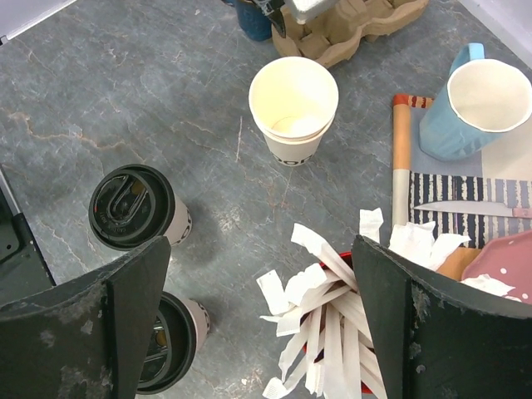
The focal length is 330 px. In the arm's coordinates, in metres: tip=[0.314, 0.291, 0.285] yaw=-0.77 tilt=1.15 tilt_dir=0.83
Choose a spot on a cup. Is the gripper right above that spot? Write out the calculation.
Cup: at (485, 100)
Spot straight below the gripper: (276, 276)
Gap right in the picture ~ 0.238 m
Gap up in the picture ~ 0.182 m
Picture right, in the arm's axes = (cos(yaw), sin(yaw)) = (cos(-0.77), sin(-0.77)) = (0.718, -0.696)
Picture up, in the arm's axes = (-sin(yaw), cos(yaw)) = (0.696, 0.718)
Move = gap right * picture right + gap up * picture up = 0.238 * (0.718, -0.696) + 0.182 * (0.696, 0.718) = (0.298, -0.035) m
Target = tip + move = (0.314, 0.291) + (0.298, -0.035) = (0.612, 0.256) m
Length of the move = sqrt(0.298**2 + (-0.035)**2) = 0.300 m
Lined up (within 0.02 m)? 0.300 >= 0.02, so no
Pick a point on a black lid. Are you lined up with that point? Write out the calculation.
Black lid: at (131, 207)
Spot straight below the gripper: (276, 276)
Gap right in the picture ~ -0.137 m
Gap up in the picture ~ 0.061 m
Picture right, in the arm's axes = (cos(yaw), sin(yaw)) = (cos(-0.77), sin(-0.77)) = (0.718, -0.696)
Picture up, in the arm's axes = (-sin(yaw), cos(yaw)) = (0.696, 0.718)
Move = gap right * picture right + gap up * picture up = -0.137 * (0.718, -0.696) + 0.061 * (0.696, 0.718) = (-0.056, 0.139) m
Target = tip + move = (0.314, 0.291) + (-0.056, 0.139) = (0.258, 0.430) m
Length of the move = sqrt((-0.056)**2 + 0.139**2) = 0.150 m
Lined up (within 0.02 m)? 0.150 >= 0.02, so no
